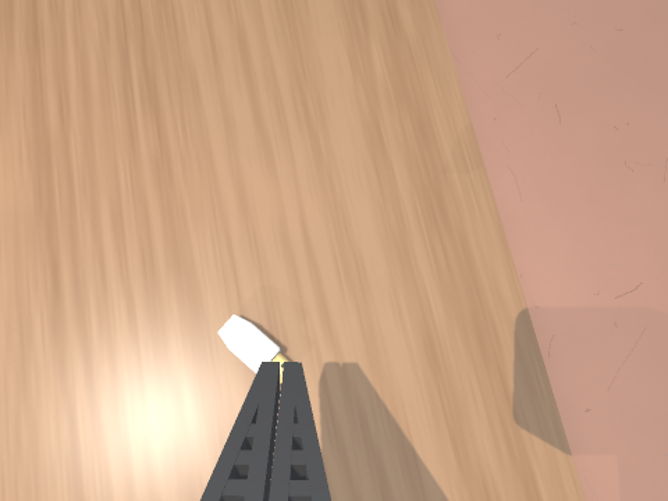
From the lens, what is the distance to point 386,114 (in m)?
0.194

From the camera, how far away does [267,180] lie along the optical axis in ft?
0.607

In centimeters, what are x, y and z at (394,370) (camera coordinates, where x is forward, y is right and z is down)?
(16.9, 1.9, 3.8)

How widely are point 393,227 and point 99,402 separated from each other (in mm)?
109

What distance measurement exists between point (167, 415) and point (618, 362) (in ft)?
0.474

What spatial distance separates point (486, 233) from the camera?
18.3cm

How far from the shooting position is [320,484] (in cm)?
9.6

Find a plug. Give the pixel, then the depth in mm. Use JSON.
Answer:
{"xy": [251, 344], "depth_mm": 163}

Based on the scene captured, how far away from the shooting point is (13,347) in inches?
6.56

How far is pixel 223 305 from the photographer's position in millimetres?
173

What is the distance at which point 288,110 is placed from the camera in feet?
0.632

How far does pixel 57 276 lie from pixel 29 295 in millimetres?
10

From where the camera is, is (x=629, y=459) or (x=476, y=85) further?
(x=476, y=85)

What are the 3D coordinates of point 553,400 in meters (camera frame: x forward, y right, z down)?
(0.169, 0.069, 0.047)

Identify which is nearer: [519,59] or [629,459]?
[629,459]

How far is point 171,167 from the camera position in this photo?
0.607 ft

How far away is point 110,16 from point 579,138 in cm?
18.0
